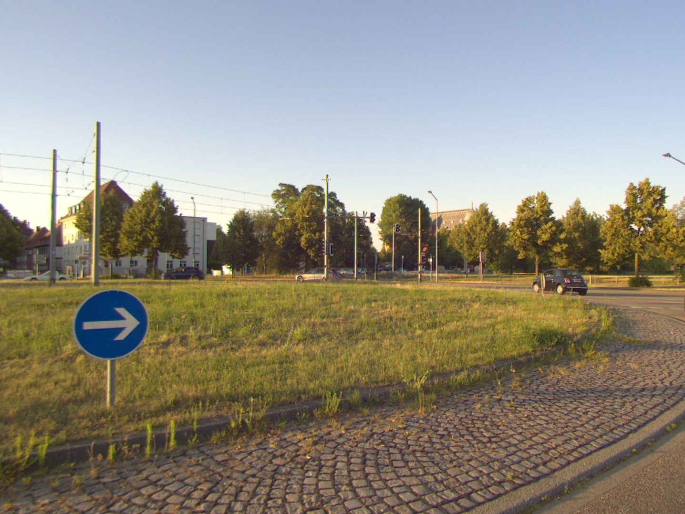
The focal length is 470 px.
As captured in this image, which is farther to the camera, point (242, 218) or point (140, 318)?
point (242, 218)

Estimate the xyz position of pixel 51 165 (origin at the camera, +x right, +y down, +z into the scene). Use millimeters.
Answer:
(-19269, -5813, 31731)

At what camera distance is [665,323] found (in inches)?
429

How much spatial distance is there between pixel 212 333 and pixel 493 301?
9683 mm

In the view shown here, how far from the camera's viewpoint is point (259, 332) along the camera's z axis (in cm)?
737

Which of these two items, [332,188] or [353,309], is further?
[332,188]

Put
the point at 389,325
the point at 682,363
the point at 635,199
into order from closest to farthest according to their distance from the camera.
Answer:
the point at 682,363 → the point at 389,325 → the point at 635,199

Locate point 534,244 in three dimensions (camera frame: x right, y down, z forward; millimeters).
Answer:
(20654, -1276, 49702)

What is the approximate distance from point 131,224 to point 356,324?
57.3 metres

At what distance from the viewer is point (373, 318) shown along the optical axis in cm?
981

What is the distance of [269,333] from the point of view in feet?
25.1

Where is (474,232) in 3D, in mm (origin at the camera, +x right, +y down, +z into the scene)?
(17443, -3097, 61480)

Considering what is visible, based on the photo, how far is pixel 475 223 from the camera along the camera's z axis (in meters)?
61.4

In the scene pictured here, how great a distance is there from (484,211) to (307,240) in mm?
24269

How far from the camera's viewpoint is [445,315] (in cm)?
1019

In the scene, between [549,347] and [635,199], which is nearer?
[549,347]

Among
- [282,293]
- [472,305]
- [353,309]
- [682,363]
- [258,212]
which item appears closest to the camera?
[682,363]

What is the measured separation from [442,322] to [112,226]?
67704 millimetres

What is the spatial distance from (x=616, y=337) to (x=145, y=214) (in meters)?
59.1

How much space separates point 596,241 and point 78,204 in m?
67.5

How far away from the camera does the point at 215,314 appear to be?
9.18 m

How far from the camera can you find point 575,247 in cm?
5312

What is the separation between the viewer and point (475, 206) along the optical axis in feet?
205
